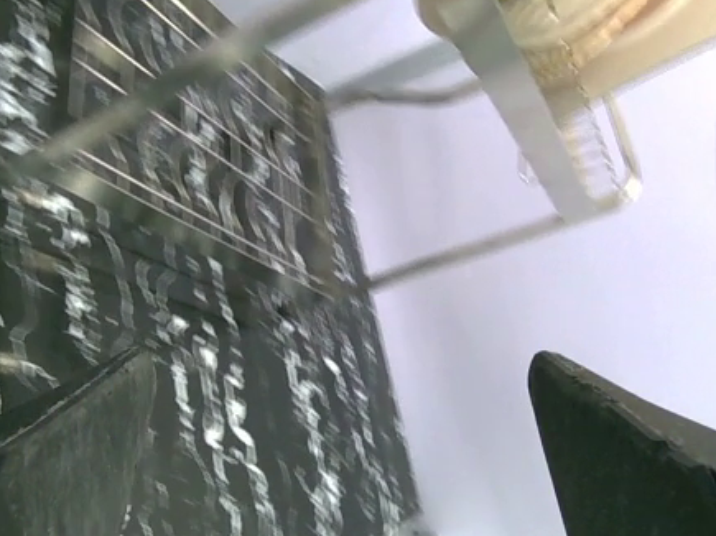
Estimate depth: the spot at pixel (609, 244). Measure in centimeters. roughly 89.3 cm
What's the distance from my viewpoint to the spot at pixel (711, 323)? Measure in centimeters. roughly 82.9 cm
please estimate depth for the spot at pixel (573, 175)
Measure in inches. roughly 21.1 in
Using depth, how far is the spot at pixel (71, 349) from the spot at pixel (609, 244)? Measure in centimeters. roughly 70.6 cm
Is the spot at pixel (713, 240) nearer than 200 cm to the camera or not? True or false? true
